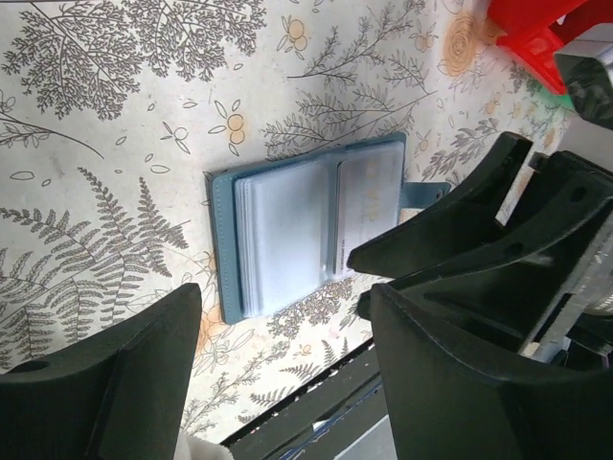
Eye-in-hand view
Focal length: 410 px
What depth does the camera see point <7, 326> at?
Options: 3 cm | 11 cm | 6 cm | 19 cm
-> 19 cm
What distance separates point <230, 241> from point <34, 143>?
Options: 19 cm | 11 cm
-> 11 cm
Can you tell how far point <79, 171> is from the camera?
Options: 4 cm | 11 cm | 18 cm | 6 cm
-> 18 cm
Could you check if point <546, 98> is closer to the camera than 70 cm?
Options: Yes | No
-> Yes
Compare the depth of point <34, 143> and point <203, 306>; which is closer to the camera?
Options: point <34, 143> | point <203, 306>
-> point <34, 143>
